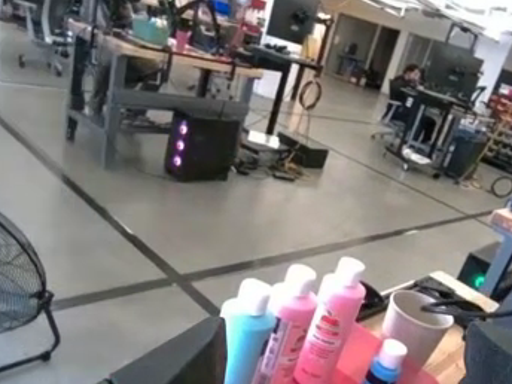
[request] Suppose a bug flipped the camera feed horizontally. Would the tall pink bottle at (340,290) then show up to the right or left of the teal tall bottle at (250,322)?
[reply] Left.
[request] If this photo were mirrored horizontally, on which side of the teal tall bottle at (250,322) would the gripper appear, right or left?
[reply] Left.
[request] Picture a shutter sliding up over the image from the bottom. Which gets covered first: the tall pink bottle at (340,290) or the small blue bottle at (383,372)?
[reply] The small blue bottle.
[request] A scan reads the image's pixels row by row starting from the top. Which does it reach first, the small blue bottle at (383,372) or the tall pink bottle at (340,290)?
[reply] The tall pink bottle.
